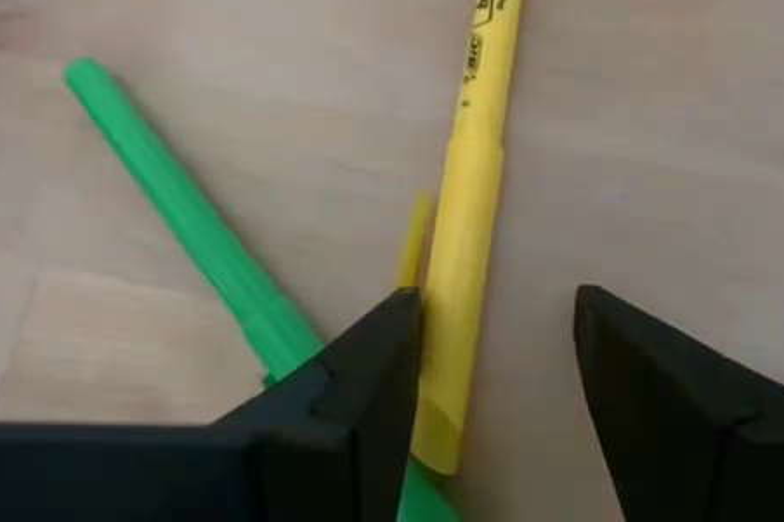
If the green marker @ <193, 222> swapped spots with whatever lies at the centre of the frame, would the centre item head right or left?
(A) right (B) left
(B)
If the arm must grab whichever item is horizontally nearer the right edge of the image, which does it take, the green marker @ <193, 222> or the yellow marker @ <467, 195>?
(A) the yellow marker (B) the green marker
(A)
